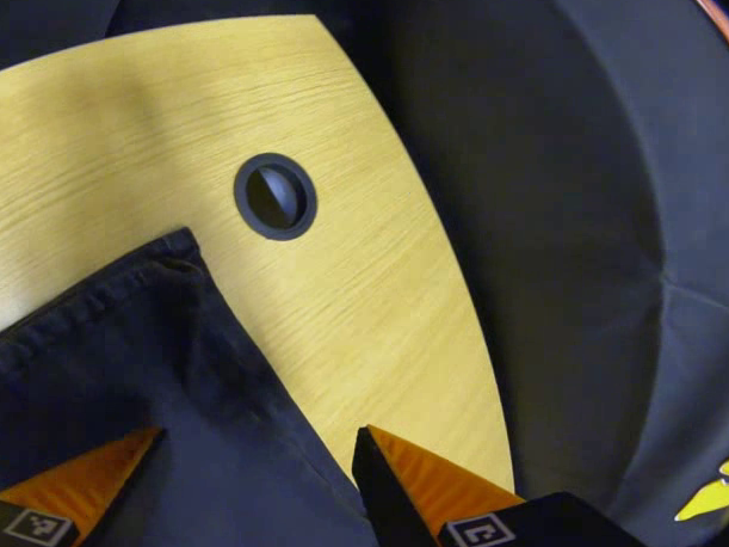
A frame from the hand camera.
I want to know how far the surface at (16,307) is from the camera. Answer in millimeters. about 140 millimeters
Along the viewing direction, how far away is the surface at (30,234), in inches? about 6 inches
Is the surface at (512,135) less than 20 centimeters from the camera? no
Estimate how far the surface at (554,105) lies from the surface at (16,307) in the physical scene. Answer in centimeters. about 38 centimeters
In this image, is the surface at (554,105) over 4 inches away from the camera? yes
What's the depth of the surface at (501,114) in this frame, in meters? about 0.27 meters
